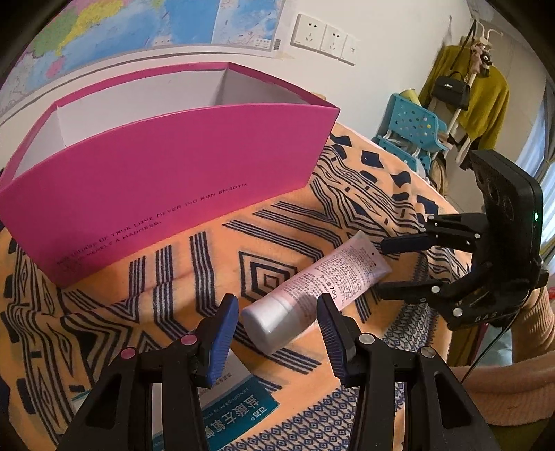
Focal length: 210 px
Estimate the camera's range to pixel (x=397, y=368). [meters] 0.062 m
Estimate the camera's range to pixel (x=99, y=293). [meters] 0.118 m
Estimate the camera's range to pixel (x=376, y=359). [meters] 0.063 m
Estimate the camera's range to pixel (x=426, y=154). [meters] 0.817 m
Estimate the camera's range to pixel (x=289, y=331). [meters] 0.118 m
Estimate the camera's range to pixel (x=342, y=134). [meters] 0.412 m
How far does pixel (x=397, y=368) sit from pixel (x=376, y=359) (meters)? 0.011 m
